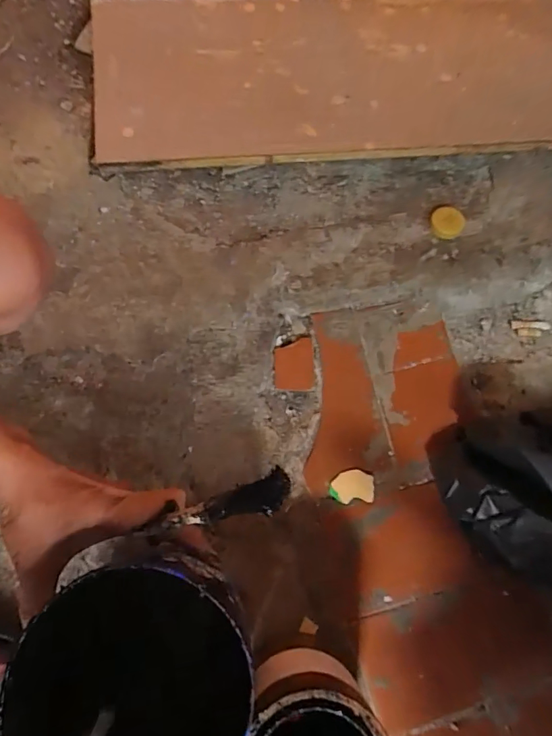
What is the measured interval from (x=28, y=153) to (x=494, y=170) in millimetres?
582

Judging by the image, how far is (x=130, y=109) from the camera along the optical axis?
550 mm

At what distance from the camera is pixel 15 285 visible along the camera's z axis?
319 millimetres

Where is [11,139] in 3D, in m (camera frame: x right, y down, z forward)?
(-0.322, -0.277, 0.550)

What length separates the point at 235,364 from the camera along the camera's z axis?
1.660 ft

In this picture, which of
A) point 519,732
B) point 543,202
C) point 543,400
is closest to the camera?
point 519,732

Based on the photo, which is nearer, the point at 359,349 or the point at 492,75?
the point at 359,349

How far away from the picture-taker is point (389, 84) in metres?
0.577

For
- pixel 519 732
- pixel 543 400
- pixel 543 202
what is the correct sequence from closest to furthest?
1. pixel 519 732
2. pixel 543 400
3. pixel 543 202

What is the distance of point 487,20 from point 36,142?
615 millimetres

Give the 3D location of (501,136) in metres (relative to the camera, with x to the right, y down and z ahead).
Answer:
(0.295, -0.303, 0.595)

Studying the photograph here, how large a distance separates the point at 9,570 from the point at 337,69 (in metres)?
0.678

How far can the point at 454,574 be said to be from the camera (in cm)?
45.1

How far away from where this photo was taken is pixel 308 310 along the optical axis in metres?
0.526

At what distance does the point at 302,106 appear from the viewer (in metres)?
0.566

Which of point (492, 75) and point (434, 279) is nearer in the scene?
point (434, 279)

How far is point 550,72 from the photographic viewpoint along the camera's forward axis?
0.588 m

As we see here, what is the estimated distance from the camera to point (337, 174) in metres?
0.582

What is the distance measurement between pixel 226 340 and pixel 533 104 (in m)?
0.507

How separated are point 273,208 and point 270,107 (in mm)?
128

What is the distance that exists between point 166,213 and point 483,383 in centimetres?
43.0

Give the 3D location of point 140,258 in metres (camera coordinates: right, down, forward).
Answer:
(-0.159, -0.129, 0.531)
